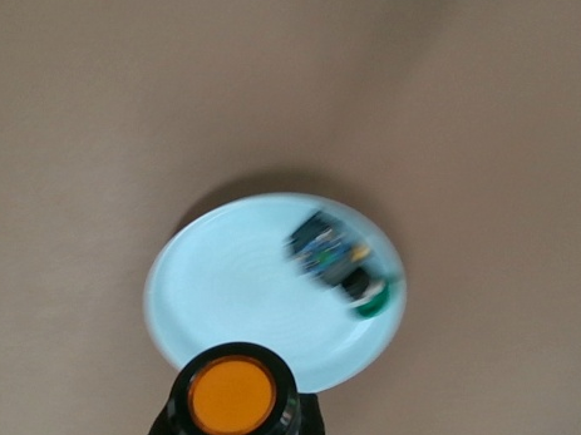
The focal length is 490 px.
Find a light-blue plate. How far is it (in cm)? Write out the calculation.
Position in the image: (226, 282)
Edges: (155, 264), (401, 311)
Apparent size = √((401 - 155)² + (311 - 264)²) = 250 px
True size ≈ 18.6 cm
Depth = focal length × true size / apparent size = 490 × 18.6 / 250 = 36.5 cm
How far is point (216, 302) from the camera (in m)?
0.376
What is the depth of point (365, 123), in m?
0.314
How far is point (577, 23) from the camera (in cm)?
28.9
